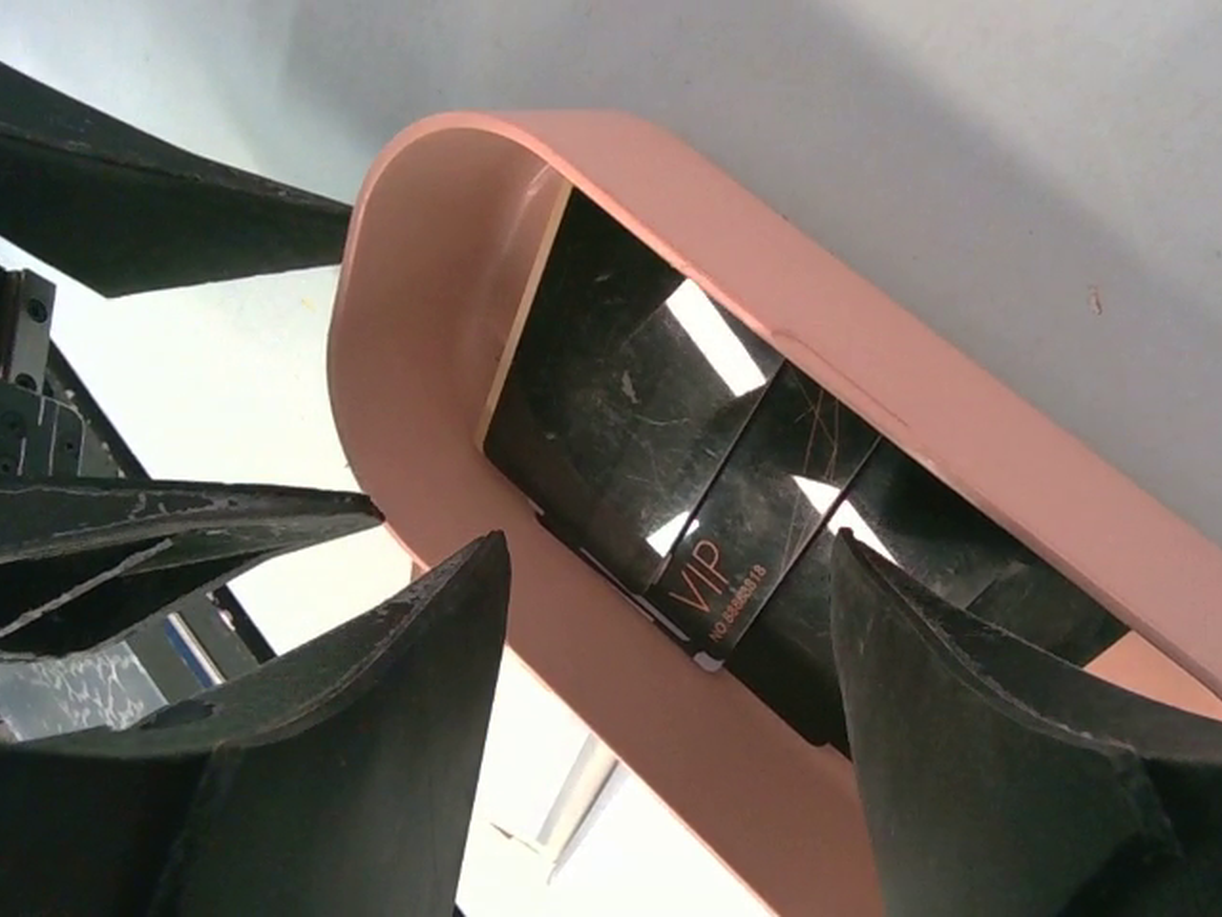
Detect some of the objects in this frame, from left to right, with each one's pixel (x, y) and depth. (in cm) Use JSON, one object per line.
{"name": "black card", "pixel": [627, 388], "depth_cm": 16.8}
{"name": "black card", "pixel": [789, 469], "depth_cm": 15.5}

